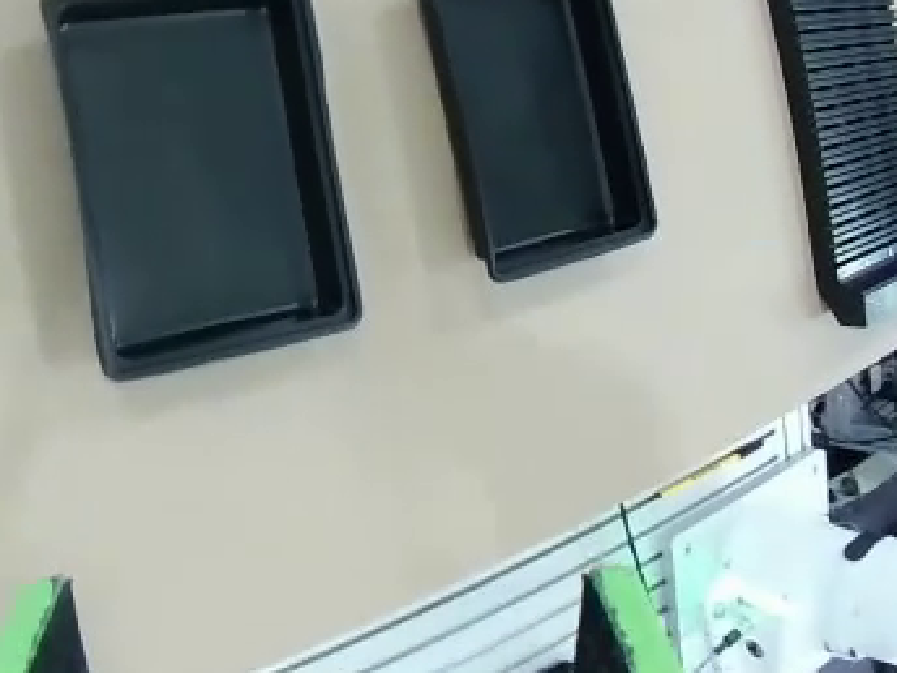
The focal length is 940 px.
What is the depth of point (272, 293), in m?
0.496
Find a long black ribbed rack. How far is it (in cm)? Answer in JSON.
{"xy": [877, 251], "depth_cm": 71.3}
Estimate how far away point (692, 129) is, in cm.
63.4
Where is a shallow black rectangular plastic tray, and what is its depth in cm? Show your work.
Position in the image: (191, 76)
Endpoints: (78, 185), (331, 144)
Apparent size = √((331 − 78)² + (185 − 144)²) = 256 px
Physical size ≈ 13.0 cm
Depth = focal length × physical size ÷ apparent size = 940 × 13.0 ÷ 256 = 47.7 cm
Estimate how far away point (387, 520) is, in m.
0.535
